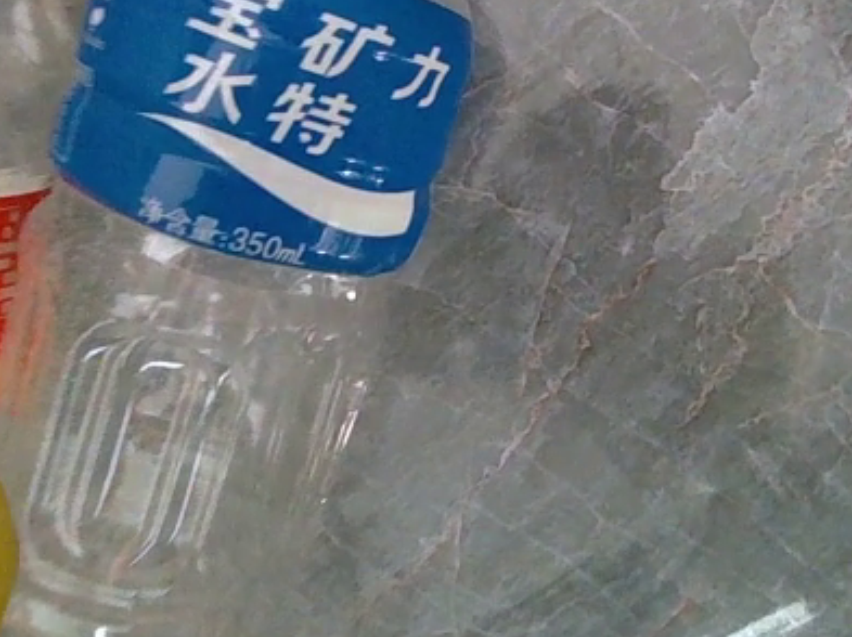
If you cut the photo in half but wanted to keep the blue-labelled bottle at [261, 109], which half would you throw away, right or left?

right

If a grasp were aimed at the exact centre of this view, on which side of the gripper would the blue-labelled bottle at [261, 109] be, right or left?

left

